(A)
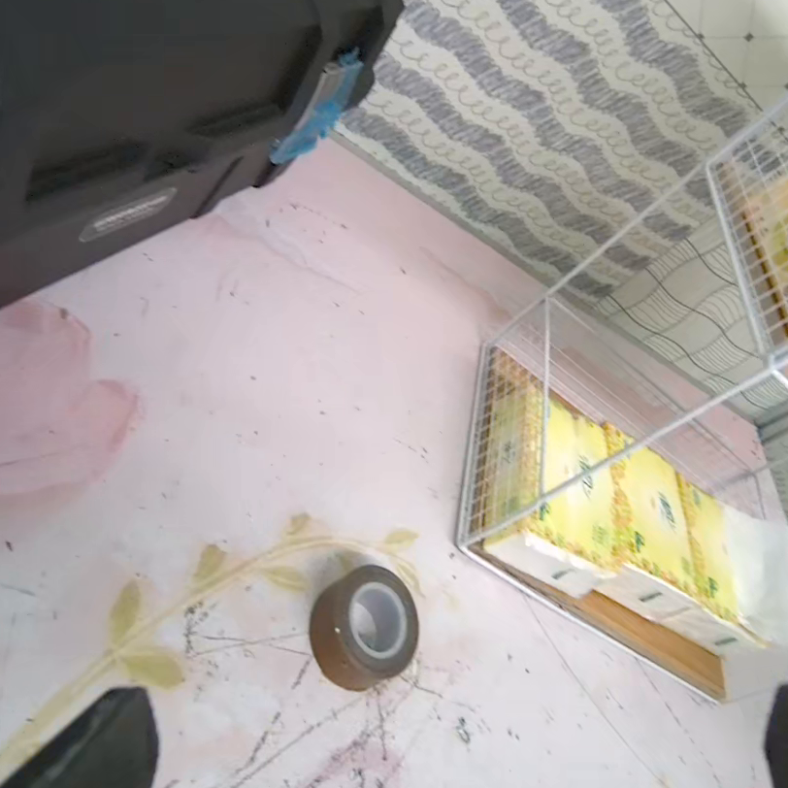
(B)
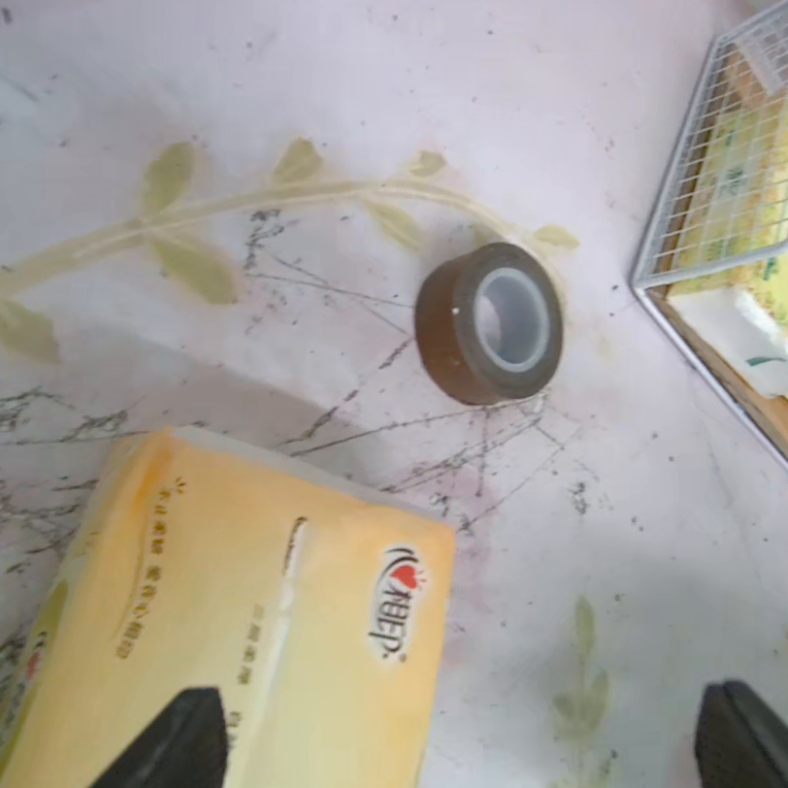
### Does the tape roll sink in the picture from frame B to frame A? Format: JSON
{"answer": "yes"}

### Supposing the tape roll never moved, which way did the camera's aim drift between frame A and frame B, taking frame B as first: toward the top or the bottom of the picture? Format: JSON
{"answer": "the top"}

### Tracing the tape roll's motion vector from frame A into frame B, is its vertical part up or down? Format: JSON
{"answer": "up"}

